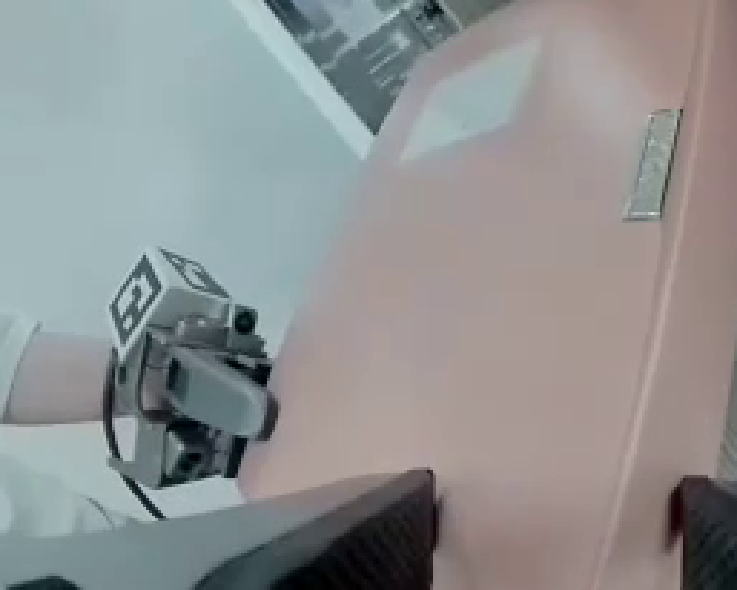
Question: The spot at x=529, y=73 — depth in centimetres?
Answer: 16.4

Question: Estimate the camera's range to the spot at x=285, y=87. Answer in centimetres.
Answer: 83.2

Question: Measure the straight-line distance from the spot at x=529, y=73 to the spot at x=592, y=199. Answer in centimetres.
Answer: 8.9

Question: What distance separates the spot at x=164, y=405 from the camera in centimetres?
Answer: 28.6

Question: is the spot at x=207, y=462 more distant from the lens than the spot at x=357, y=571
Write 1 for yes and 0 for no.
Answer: 1

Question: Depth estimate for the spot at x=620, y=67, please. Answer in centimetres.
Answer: 11.7

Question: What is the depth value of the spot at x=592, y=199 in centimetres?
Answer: 10.7

